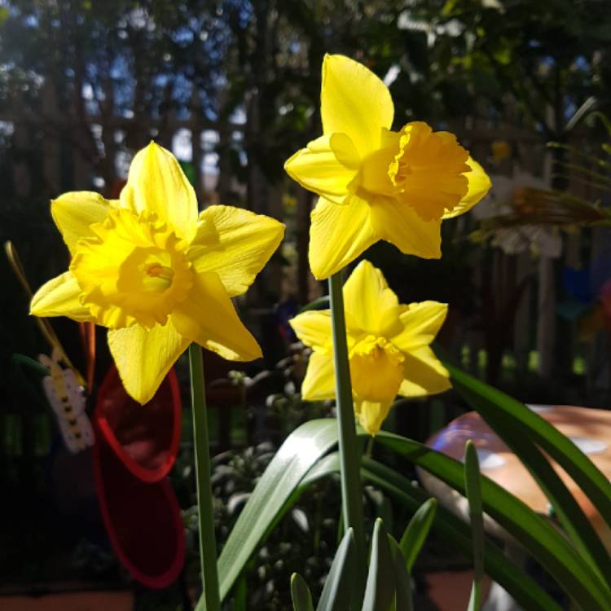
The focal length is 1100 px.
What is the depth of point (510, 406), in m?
0.544
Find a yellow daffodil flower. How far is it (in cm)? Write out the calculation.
Pixel: (157, 270)
Edges: (54, 221), (260, 350)
Size in the image = √((260 − 54)² + (350 − 221)²) = 243 px
Real size ≈ 9.5 cm
Distance from the camera = focal length × real size ÷ size in the image = 1100 × 9.5 ÷ 243 = 43.0 cm
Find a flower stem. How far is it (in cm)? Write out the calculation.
Pixel: (346, 428)
Edges: (334, 274), (363, 587)
Size in the image = √((363 − 334)² + (587 − 274)²) = 314 px
Real size ≈ 12.8 cm
Distance from the camera = focal length × real size ÷ size in the image = 1100 × 12.8 ÷ 314 = 44.8 cm
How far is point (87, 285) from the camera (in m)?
0.426
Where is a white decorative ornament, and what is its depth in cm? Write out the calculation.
Pixel: (67, 404)
Edges: (53, 350), (83, 449)
Size in the image = √((83 − 53)² + (449 − 350)²) = 103 px
Real size ≈ 6.2 cm
Distance from the camera = focal length × real size ÷ size in the image = 1100 × 6.2 ÷ 103 = 66.2 cm
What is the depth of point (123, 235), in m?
0.434
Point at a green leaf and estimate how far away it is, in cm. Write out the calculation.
Pixel: (273, 495)
Edges: (198, 609), (325, 419)
Size in the image = √((325 − 198)² + (609 − 419)²) = 229 px
Real size ≈ 10.9 cm
Distance from the camera = focal length × real size ÷ size in the image = 1100 × 10.9 ÷ 229 = 52.4 cm
